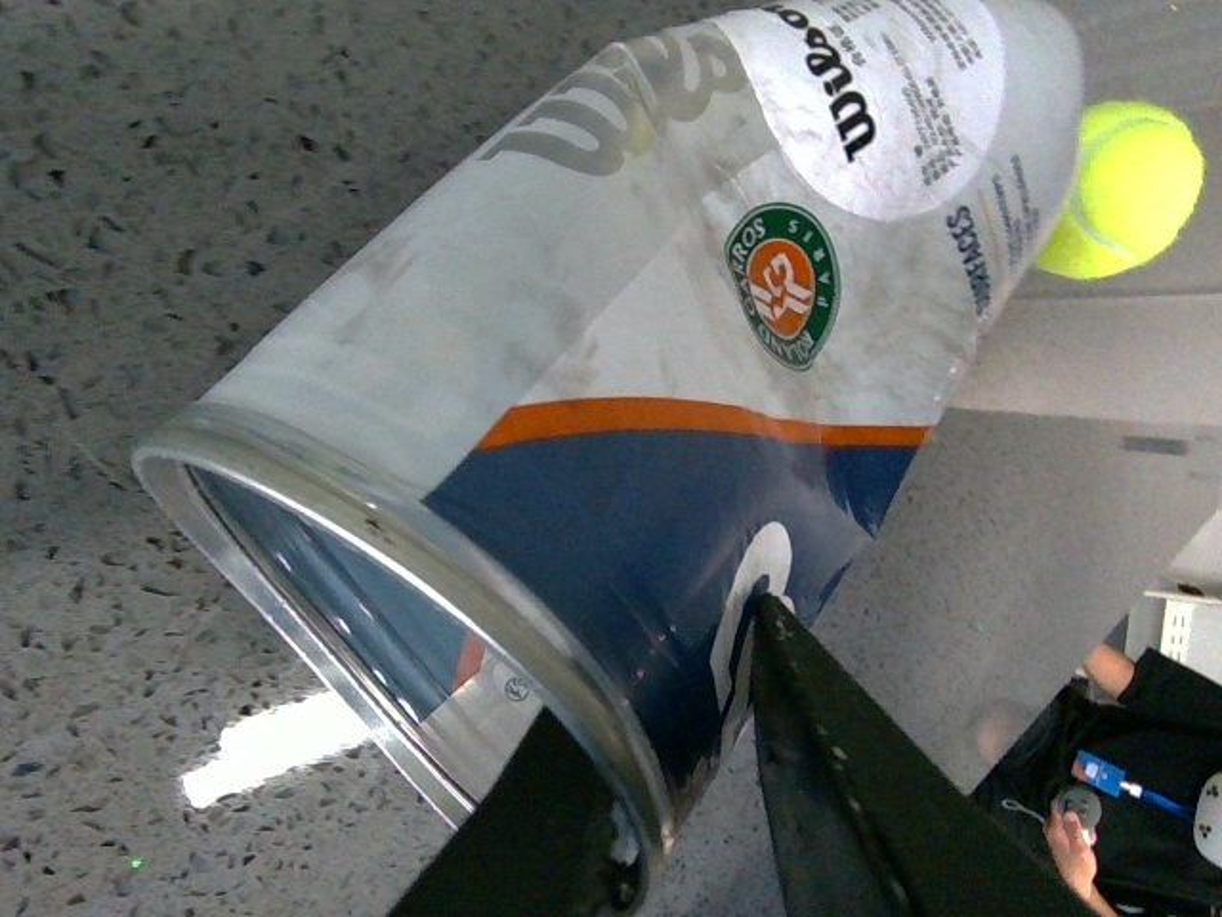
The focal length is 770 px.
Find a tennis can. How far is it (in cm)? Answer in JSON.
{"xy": [688, 383], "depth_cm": 9.4}
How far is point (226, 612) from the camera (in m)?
0.12
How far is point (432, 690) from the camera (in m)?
0.14
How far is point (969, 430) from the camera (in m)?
0.33
